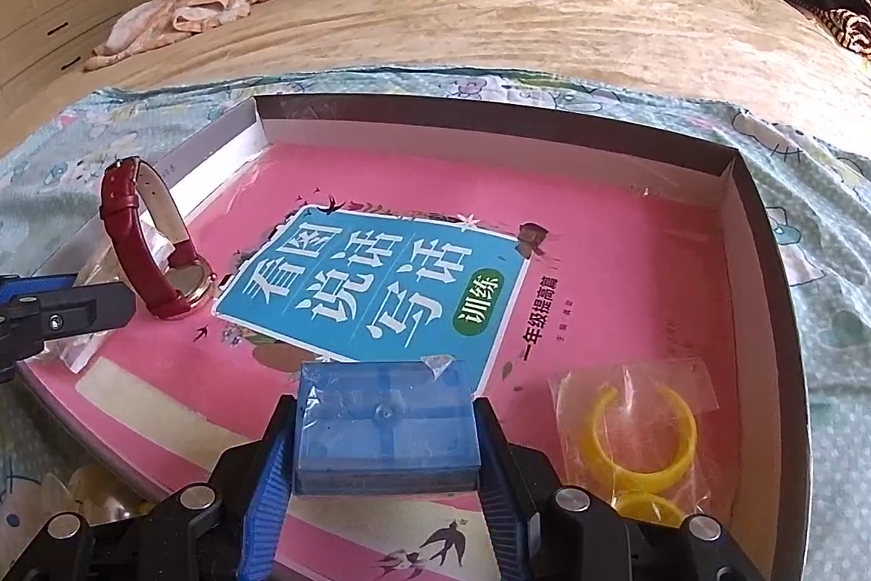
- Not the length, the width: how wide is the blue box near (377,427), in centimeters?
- 4.1 cm
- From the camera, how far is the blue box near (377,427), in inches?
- 4.0 in
